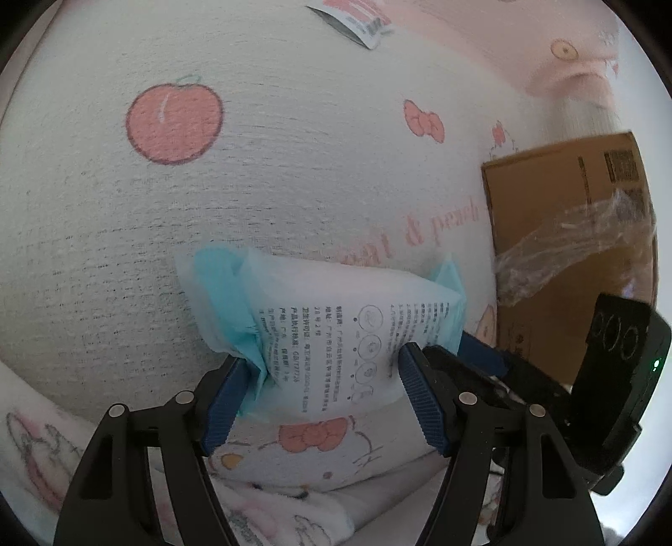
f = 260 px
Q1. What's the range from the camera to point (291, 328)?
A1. Approx. 3.9 inches.

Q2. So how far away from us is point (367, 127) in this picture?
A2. Approx. 6.6 inches.

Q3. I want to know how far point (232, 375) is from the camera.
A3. Approx. 3.4 inches.

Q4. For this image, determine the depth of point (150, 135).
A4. Approx. 3.8 inches.

